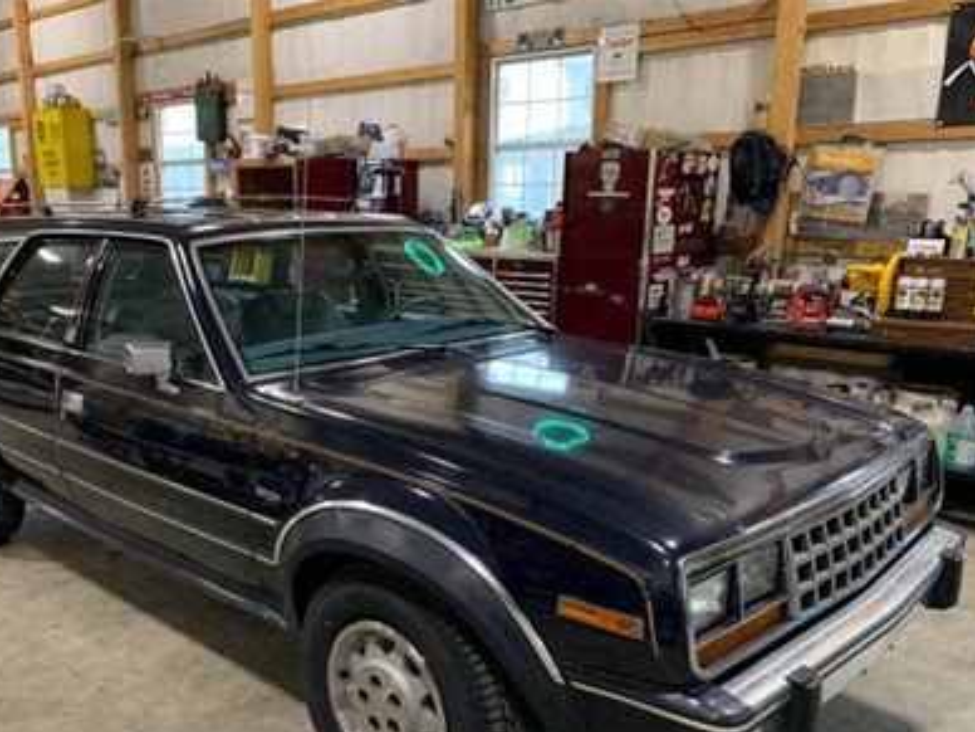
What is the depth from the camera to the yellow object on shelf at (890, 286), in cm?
451.4
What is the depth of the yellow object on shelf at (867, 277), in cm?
496.1
